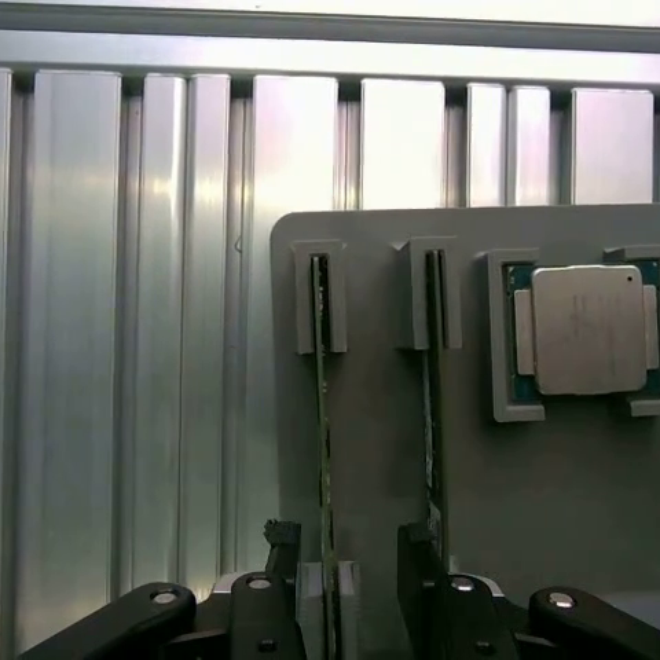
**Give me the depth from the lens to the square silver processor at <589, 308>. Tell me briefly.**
Somewhere near 17.9 cm.

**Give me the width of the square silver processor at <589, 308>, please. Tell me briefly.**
I'd estimate 3.9 cm.

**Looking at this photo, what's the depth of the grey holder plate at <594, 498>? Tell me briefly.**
Its depth is about 19.3 cm.

